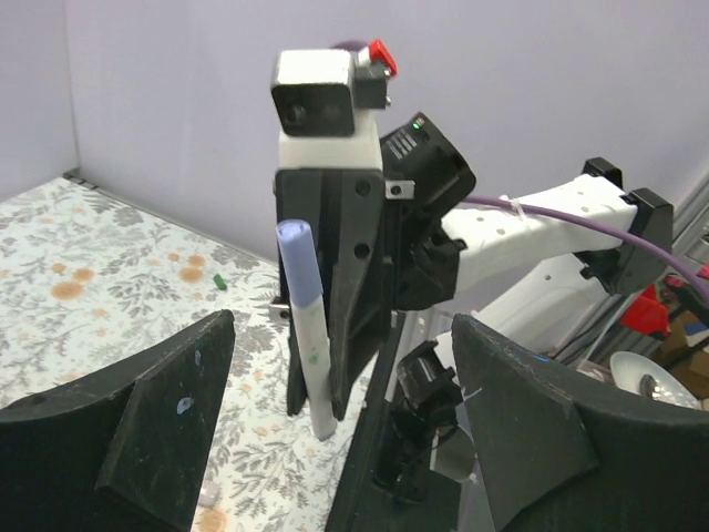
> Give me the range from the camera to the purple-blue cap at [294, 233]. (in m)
0.147 m
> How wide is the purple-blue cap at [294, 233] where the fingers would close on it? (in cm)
1.2 cm
